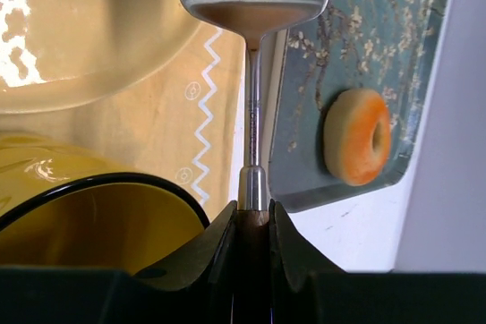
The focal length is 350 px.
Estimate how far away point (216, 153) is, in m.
0.229
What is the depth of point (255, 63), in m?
0.128
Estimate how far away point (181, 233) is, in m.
0.130
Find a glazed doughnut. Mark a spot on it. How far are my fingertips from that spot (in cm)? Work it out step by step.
Where the fingertips would meet: at (254, 209), depth ≈ 14.9 cm
Glazed doughnut: at (357, 120), depth ≈ 29.8 cm
Ahead = object depth − fingertip depth = 29.8 − 14.9 = 14.9 cm
Right of the fingertips ≈ 8.1 cm
Down from the fingertips ≈ -5.9 cm
Distance = √(ahead² + right² + down²) = √(14.9² + 8.1² + (-5.9)²) = 18.0 cm
